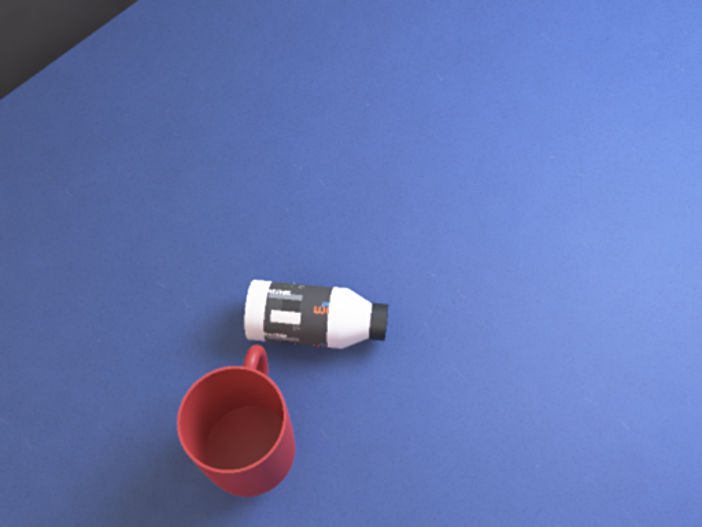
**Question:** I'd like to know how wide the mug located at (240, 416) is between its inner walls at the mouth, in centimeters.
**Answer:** 7.2

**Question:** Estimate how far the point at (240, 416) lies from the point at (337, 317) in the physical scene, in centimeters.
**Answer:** 11.1

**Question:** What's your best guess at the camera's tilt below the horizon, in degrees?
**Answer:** 63

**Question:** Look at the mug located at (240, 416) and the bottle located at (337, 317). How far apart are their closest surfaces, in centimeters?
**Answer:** 2.1

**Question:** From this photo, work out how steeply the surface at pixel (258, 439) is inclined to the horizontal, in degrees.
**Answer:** 0

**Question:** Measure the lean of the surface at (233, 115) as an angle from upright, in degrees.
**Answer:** 90

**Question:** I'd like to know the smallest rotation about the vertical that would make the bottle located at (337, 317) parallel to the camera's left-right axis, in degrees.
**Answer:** 7

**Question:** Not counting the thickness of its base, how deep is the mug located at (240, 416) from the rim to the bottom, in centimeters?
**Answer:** 8.2

